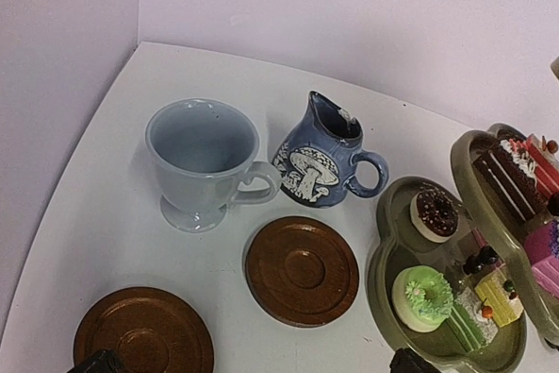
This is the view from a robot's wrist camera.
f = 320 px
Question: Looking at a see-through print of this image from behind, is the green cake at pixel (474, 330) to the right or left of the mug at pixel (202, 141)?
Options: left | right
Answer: left

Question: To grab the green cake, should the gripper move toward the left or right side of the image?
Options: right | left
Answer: right

